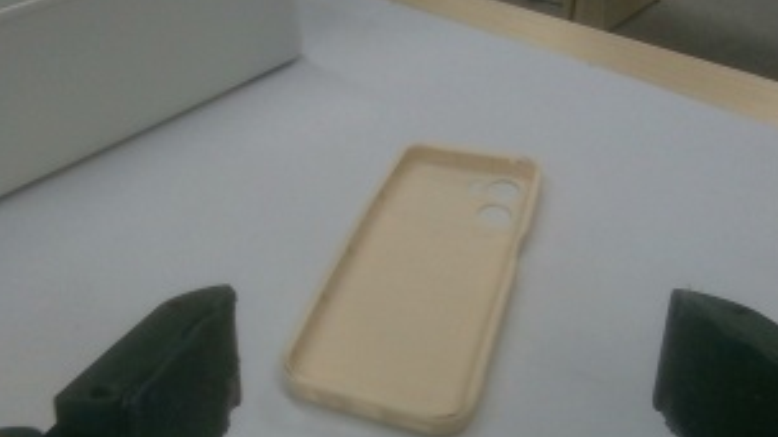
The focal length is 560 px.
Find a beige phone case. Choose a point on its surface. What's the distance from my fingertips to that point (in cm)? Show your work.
Where the fingertips would meet: at (440, 310), depth ≈ 11.2 cm
Beige phone case: at (387, 356), depth ≈ 23.6 cm
Ahead = object depth − fingertip depth = 23.6 − 11.2 = 12.4 cm
Right of the fingertips ≈ -1.2 cm
Down from the fingertips ≈ 2.7 cm
Total distance = √(ahead² + right² + down²) = √(12.4² + (-1.2)² + 2.7²) = 12.7 cm
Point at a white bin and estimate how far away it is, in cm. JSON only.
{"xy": [21, 67], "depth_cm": 30.0}
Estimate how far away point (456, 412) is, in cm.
21.1
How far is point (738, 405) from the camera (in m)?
0.079
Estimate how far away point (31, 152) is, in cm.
32.4
